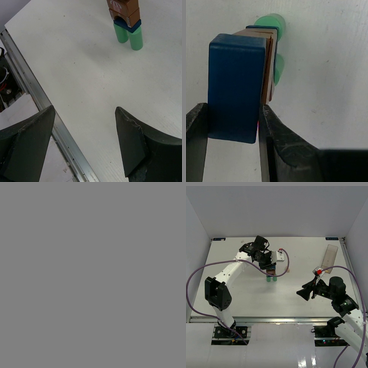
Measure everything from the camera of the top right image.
- width of the blue block at (233, 83) in scene: 1 in
- the blue block at (233, 83) camera depth: 5 in
